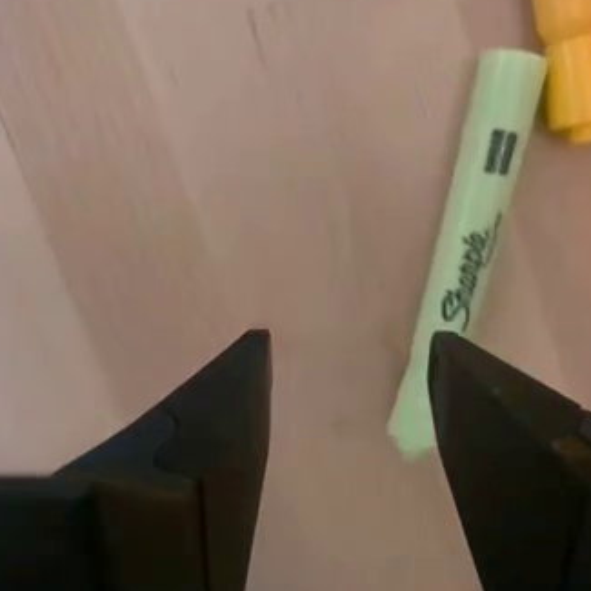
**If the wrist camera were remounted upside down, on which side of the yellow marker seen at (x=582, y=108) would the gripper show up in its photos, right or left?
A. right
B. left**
A

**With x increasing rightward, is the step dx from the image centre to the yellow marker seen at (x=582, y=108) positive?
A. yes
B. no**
A

